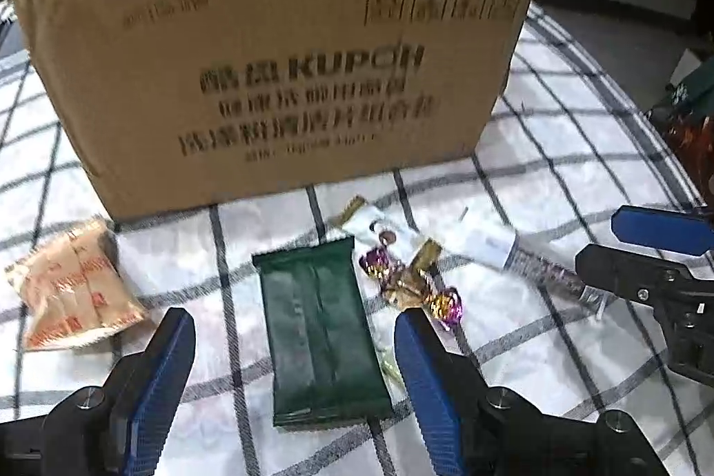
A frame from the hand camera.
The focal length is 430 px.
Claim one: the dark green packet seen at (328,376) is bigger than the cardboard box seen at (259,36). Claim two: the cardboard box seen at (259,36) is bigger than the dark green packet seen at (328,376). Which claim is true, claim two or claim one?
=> claim two
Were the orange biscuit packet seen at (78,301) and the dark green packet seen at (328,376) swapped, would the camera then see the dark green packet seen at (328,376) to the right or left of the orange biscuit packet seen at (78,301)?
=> left
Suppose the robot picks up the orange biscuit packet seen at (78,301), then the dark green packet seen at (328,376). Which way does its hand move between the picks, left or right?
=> right
